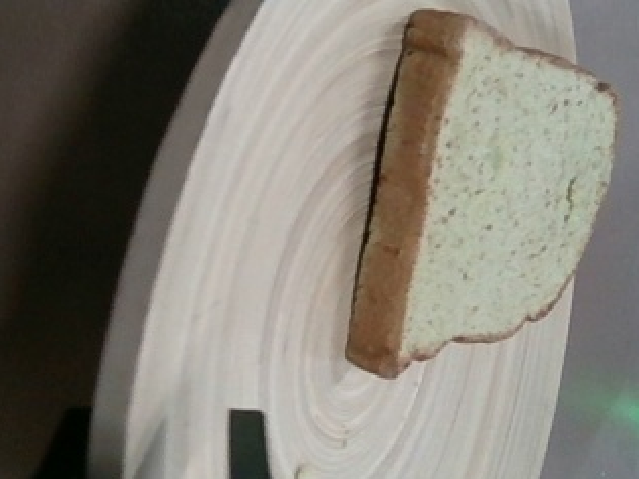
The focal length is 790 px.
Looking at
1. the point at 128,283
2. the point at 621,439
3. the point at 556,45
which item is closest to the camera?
the point at 128,283

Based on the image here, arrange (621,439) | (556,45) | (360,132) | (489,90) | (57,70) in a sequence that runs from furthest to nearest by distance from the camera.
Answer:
1. (621,439)
2. (556,45)
3. (489,90)
4. (360,132)
5. (57,70)

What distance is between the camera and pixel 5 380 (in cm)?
17.0

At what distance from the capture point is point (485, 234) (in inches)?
10.99

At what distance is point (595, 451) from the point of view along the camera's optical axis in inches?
26.61

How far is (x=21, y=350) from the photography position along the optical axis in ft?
0.567

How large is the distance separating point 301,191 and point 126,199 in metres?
0.046

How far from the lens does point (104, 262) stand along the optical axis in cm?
19.0

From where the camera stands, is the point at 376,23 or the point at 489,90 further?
the point at 489,90

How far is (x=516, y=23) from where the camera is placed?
29.0 centimetres

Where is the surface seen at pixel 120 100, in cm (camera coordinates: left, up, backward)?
(4.8, 3.4, -18.6)

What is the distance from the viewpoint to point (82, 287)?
0.608ft

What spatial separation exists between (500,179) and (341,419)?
96mm

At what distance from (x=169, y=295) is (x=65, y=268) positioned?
5.8 centimetres

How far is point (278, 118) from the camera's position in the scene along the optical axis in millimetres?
181

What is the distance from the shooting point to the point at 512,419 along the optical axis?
35.5 cm

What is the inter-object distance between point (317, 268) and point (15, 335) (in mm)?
90

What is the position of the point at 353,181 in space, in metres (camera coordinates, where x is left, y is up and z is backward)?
(-0.010, 0.017, -0.237)

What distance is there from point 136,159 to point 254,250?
38 mm

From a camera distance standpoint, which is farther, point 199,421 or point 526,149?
point 526,149

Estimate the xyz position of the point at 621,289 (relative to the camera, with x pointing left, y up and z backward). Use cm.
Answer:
(-24.0, -3.9, -67.2)

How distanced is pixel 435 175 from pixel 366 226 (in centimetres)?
2.6

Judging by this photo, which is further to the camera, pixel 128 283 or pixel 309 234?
pixel 309 234
